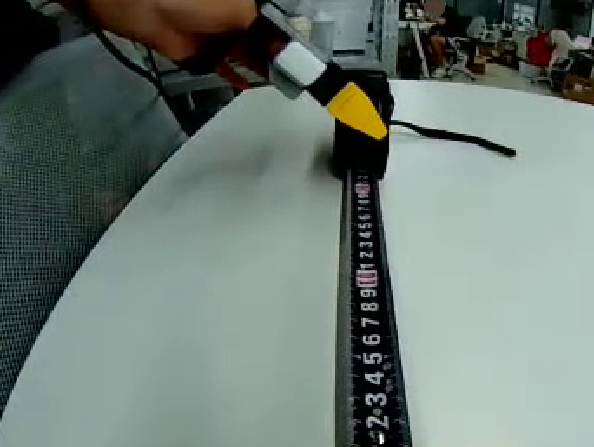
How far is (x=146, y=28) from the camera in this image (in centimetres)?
23.2

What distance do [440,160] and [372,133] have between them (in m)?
0.099

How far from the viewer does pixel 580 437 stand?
0.096m

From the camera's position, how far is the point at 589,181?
27.6cm

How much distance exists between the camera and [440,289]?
0.596 feet

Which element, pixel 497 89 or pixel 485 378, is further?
pixel 497 89

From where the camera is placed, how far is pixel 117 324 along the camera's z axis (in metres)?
0.193

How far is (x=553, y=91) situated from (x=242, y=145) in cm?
476.7

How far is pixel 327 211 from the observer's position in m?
0.260

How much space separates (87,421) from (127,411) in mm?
26

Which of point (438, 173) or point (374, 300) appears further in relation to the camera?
point (438, 173)

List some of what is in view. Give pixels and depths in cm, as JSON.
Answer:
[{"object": "blade", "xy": [369, 306], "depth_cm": 16.3}]

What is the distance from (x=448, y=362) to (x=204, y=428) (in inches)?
4.40

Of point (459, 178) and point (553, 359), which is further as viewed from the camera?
point (459, 178)

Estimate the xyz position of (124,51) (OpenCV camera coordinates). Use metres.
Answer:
(-0.215, -0.207, 0.369)

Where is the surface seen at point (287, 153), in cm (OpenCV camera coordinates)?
(-1.1, -6.8, 35.9)

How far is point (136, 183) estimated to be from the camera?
37.6cm

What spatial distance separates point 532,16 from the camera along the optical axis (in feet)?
14.230
